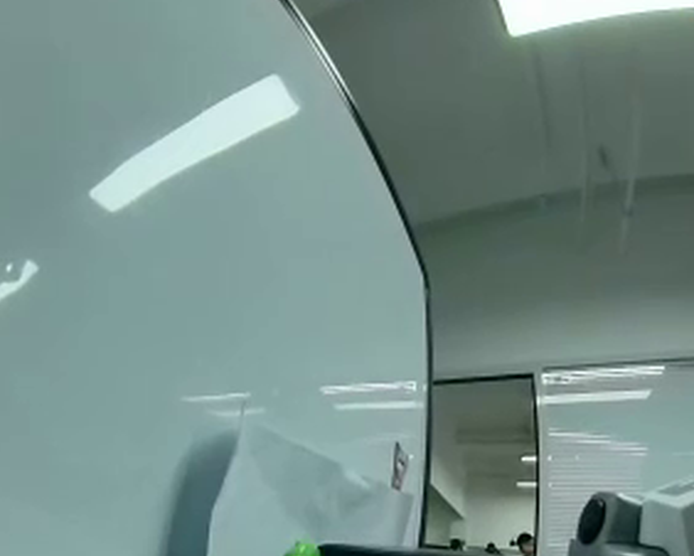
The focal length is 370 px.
Of the spot at (28, 431) and the spot at (404, 198), the one in front from the camera's view is the spot at (28, 431).
The spot at (473, 193) lies at roughly 3.0 m from the camera.
Of the spot at (387, 225) and the spot at (481, 444), nearest the camera position is the spot at (387, 225).
The range from the camera to the spot at (372, 87) is 2.3 m.
The estimated distance from the spot at (473, 193) to the spot at (387, 225) is 2.8 m.
The distance of the spot at (372, 87) from the spot at (404, 198) is about 0.9 m.
